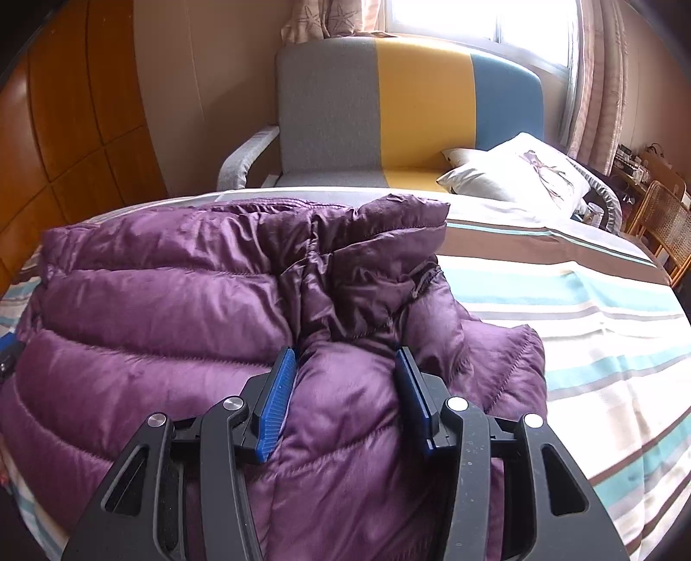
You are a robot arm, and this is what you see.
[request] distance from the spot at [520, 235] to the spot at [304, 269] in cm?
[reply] 27.4
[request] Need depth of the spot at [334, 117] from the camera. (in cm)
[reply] 79.3
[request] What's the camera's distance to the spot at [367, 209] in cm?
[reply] 13.7
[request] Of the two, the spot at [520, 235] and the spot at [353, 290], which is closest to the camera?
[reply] spot at [353, 290]
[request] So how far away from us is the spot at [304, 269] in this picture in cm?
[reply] 13.6
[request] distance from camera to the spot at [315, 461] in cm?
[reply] 7.8
